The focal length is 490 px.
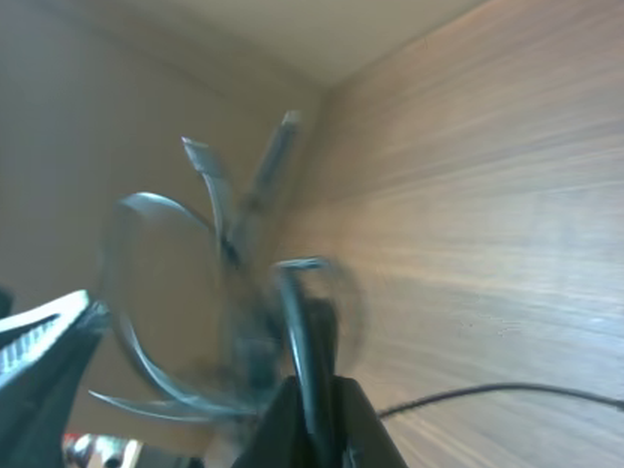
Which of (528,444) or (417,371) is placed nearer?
(528,444)

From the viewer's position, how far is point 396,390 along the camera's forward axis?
1.734 feet

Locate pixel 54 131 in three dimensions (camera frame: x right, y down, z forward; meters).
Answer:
(-0.454, -0.182, 0.861)

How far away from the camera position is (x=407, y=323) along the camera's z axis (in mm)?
551

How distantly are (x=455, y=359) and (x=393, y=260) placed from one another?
175 millimetres

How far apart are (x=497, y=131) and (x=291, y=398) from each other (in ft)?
1.677

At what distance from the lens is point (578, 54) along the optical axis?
0.462 metres

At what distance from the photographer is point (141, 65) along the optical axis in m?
0.902

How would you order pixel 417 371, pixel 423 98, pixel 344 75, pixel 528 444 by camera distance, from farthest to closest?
1. pixel 344 75
2. pixel 423 98
3. pixel 417 371
4. pixel 528 444

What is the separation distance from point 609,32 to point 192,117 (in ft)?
2.327

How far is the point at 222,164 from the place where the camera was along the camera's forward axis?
0.955 m

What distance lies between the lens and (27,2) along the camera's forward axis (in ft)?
2.755

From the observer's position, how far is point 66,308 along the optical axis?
9.45 inches

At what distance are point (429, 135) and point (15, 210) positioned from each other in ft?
2.312

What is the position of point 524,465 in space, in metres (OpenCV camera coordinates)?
(0.164, 0.178, 0.372)

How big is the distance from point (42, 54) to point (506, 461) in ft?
3.034

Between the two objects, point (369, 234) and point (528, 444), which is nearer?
point (528, 444)

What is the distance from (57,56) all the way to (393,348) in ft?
2.508

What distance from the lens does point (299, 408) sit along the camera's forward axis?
0.078 m

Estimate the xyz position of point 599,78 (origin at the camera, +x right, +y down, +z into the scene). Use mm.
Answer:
(262, -142, 431)

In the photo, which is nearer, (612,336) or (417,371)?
(612,336)

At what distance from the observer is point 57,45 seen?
857 mm

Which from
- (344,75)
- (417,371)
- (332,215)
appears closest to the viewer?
(417,371)
